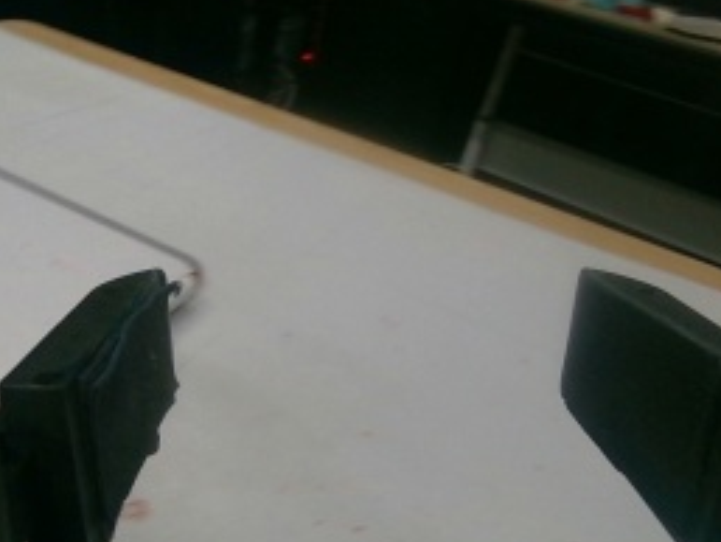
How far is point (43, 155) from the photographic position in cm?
38.9

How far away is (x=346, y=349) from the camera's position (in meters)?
0.292

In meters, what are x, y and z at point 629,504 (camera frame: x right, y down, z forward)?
(0.107, 0.093, 0.247)

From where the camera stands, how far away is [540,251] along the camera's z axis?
0.426 meters

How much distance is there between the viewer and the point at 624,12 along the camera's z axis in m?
1.084

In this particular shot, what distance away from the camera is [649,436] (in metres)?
0.082

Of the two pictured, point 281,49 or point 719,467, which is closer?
point 719,467

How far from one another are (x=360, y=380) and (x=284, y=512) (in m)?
0.080

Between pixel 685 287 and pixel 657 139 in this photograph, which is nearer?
pixel 685 287

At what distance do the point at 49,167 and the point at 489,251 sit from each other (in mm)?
290

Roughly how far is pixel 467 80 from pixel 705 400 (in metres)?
1.734

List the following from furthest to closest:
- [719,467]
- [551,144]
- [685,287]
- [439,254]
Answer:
[551,144] > [685,287] > [439,254] > [719,467]

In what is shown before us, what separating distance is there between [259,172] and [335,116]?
169.3 cm

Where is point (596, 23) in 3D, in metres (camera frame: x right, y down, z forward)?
(0.398, -0.419, 1.074)

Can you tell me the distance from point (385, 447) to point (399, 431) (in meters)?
0.012

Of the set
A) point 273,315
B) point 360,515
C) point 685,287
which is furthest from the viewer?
point 685,287

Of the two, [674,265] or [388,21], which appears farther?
[388,21]

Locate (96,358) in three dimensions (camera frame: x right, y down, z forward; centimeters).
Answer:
(-3.1, 1.0, 7.0)

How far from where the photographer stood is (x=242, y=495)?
211mm

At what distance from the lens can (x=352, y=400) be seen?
26.4cm

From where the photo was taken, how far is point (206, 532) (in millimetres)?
196

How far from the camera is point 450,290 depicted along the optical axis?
1.178ft

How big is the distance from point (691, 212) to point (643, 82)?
334mm
